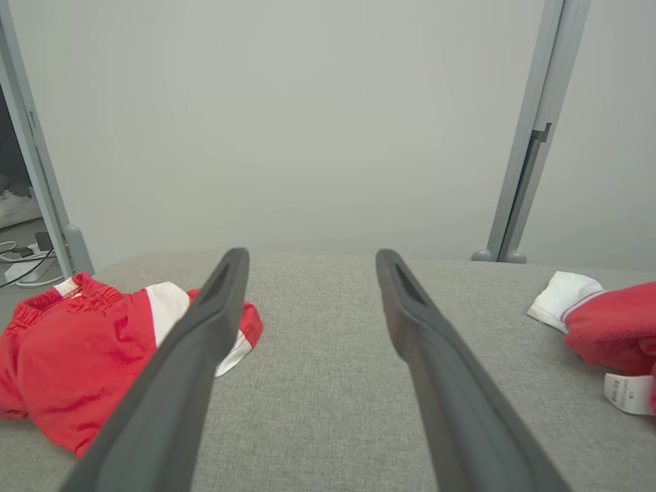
<question>Please tell me the depth of the spot at pixel (33, 341) as seen from the camera. Answer in m.</question>
<answer>0.219</answer>
<question>distance camera the spot at pixel (367, 137)
Answer in m.</question>
<answer>0.629</answer>
<question>Say which is nearer to the lens: the spot at pixel (441, 190) or the spot at pixel (166, 254).</question>
<answer>spot at pixel (166, 254)</answer>
<question>Would you say the spot at pixel (106, 271) or the spot at pixel (613, 395) is farther from the camera?</question>
<answer>spot at pixel (106, 271)</answer>
<question>Distance, the spot at pixel (613, 395) to the spot at pixel (166, 254) in m?</question>
<answer>0.492</answer>
<question>What distance separates the spot at pixel (646, 320) from the camera in m?</question>
<answer>0.214</answer>
